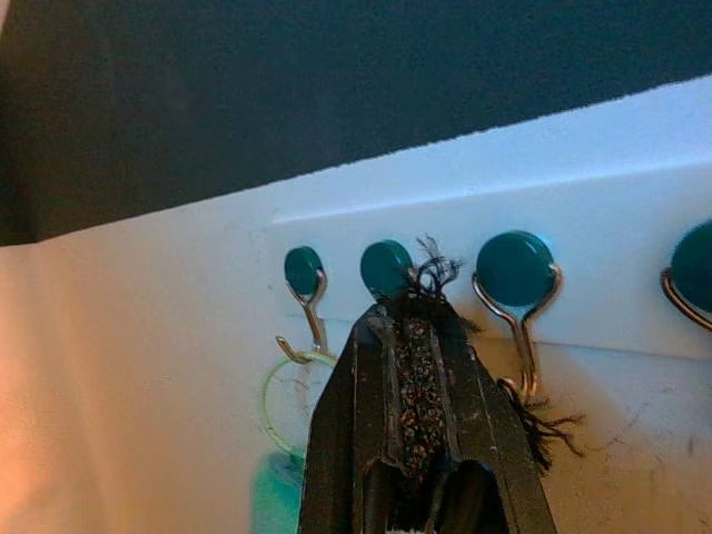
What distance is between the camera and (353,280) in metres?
0.155

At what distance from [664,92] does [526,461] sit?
77 millimetres

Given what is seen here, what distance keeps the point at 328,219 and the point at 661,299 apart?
0.328 feet

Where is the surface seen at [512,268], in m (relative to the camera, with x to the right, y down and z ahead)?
(0.038, 0.002, 0.111)

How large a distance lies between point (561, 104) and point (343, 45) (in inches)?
2.98

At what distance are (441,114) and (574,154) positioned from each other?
0.128 ft

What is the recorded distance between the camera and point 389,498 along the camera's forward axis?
65mm

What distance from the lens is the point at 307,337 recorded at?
18.0 cm

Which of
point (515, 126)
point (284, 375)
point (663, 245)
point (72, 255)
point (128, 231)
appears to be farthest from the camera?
point (72, 255)

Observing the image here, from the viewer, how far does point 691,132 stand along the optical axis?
87 millimetres

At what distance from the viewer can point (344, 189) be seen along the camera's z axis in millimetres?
155

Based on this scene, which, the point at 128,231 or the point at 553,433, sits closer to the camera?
the point at 553,433

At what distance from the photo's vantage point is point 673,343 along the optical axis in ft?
0.303

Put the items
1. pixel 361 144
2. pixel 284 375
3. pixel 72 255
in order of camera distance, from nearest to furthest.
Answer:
pixel 361 144 < pixel 284 375 < pixel 72 255

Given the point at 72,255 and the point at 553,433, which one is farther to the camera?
the point at 72,255

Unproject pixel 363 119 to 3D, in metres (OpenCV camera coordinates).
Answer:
(0.002, -0.046, 0.146)

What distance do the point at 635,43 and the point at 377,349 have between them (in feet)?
0.268

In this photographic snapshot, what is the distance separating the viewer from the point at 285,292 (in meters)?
0.184

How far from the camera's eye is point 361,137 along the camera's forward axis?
0.147m

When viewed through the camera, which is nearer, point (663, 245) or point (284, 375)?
point (663, 245)

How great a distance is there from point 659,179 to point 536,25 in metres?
0.046

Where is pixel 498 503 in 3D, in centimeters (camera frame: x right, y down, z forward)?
(1.9, 3.4, 6.2)

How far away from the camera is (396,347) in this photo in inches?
3.38
